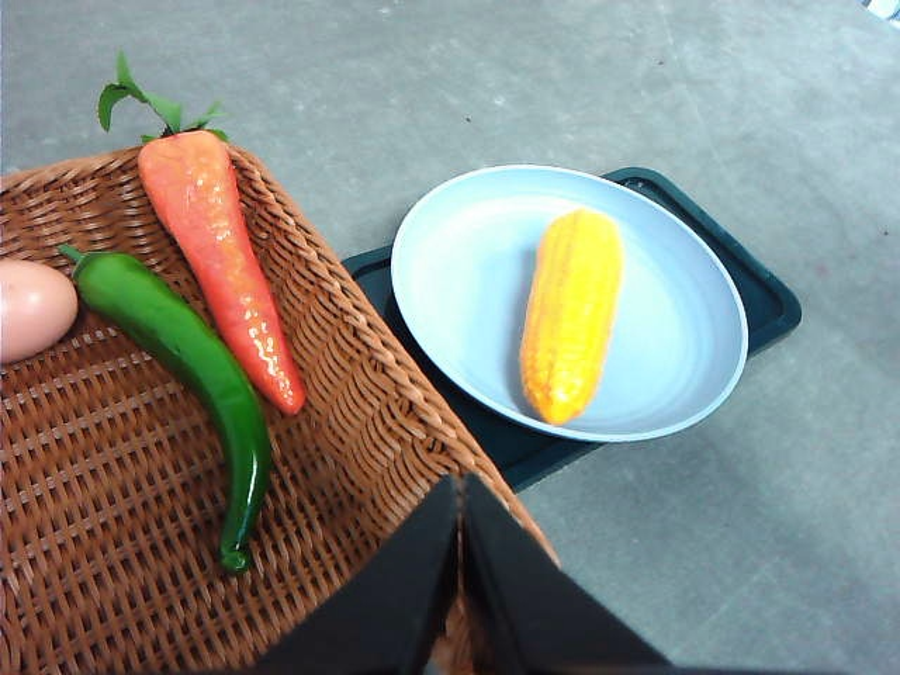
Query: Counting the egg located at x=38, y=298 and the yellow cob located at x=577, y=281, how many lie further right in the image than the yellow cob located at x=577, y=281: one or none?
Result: None
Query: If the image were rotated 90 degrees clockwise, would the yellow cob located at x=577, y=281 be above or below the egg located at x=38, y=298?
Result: Below
